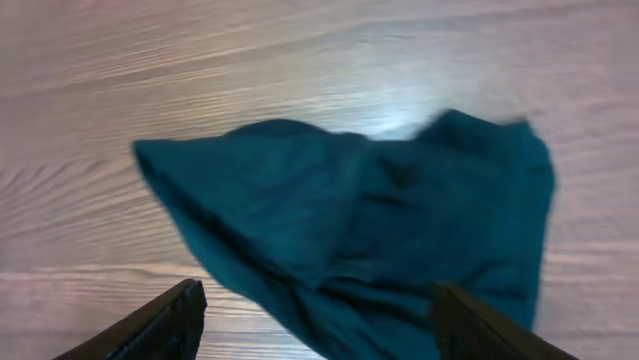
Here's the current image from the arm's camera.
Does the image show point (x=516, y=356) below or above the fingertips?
Below.
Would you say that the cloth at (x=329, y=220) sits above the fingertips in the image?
Yes.
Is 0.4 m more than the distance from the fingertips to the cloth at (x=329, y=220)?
Yes.
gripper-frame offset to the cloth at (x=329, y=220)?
0.011 m right, then 0.089 m down, then 0.186 m forward.
